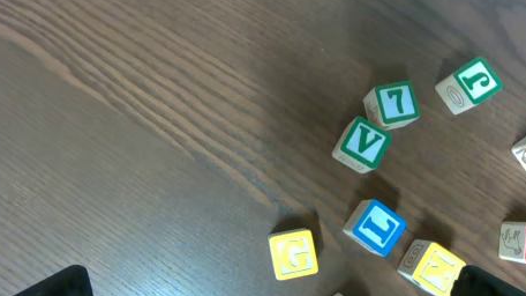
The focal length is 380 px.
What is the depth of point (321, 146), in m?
0.305
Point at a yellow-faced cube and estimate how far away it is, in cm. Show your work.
Pixel: (291, 243)
Endpoints: (289, 232), (297, 276)
Apparent size = sqrt((297 - 289)^2 + (276 - 232)^2) = 45 px
True size: about 3.1 cm
Distance = focal length * true size / apparent size = 380 * 3.1 / 45 = 26.2 cm
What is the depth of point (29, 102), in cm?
30.1
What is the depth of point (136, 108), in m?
0.304
